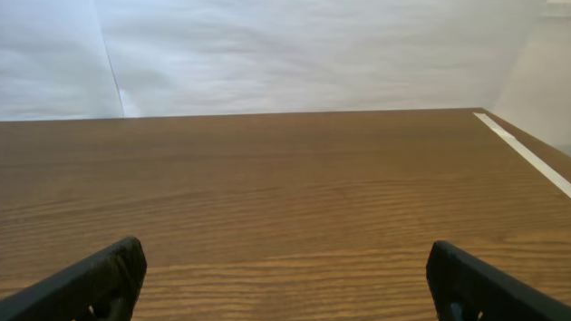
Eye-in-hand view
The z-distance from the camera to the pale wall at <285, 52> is 0.58 meters.
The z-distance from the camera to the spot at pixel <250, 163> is 0.48 meters.
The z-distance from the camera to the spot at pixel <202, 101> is 0.61 meters.
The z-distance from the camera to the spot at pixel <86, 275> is 0.07 meters.
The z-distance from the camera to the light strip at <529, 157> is 0.52 meters.
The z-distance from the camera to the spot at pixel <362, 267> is 0.31 meters.
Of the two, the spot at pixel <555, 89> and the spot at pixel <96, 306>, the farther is the spot at pixel <555, 89>.
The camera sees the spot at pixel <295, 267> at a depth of 0.31 meters.
